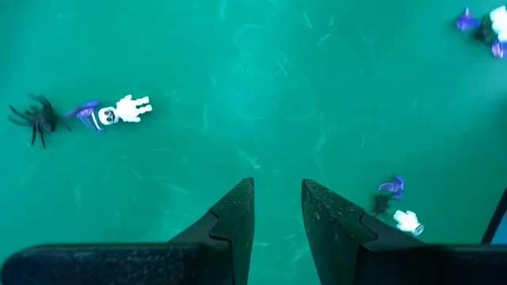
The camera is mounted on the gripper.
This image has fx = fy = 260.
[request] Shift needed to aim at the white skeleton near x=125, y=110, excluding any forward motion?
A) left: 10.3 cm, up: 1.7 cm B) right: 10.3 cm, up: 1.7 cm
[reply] A)
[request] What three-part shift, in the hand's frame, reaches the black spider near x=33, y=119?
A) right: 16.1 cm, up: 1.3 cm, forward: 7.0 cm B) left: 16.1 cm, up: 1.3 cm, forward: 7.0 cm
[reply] B)
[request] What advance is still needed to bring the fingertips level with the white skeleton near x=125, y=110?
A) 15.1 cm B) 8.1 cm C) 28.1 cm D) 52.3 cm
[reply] B)
